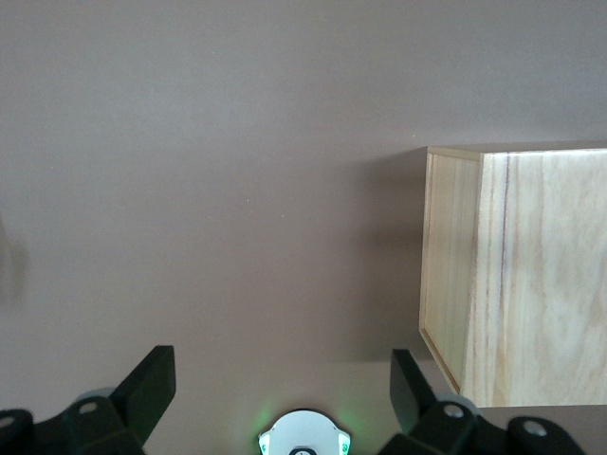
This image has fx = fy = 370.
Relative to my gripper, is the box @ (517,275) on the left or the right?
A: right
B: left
A
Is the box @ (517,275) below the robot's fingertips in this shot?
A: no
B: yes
A
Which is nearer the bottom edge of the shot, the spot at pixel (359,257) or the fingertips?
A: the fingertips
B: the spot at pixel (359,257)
A
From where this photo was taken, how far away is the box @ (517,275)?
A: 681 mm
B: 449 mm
B
